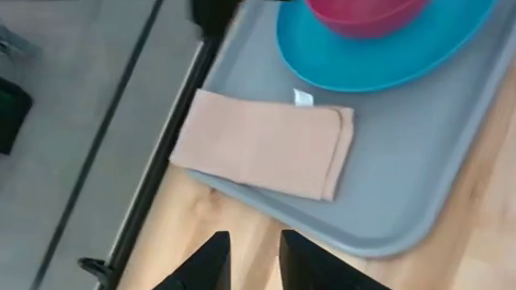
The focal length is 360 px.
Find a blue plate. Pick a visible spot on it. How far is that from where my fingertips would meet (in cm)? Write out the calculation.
Where the fingertips would meet: pixel (259, 247), depth ≈ 11.0 cm
Blue plate: pixel (344, 65), depth ≈ 45.0 cm
Ahead = object depth − fingertip depth = 45.0 − 11.0 = 34.0 cm
Right of the fingertips ≈ 14.1 cm
Down from the fingertips ≈ -17.2 cm
Total distance = √(ahead² + right² + down²) = √(34.0² + 14.1² + (-17.2)²) = 40.6 cm
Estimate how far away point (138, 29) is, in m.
2.354
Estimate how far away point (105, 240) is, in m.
1.939
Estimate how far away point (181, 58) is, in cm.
204.6
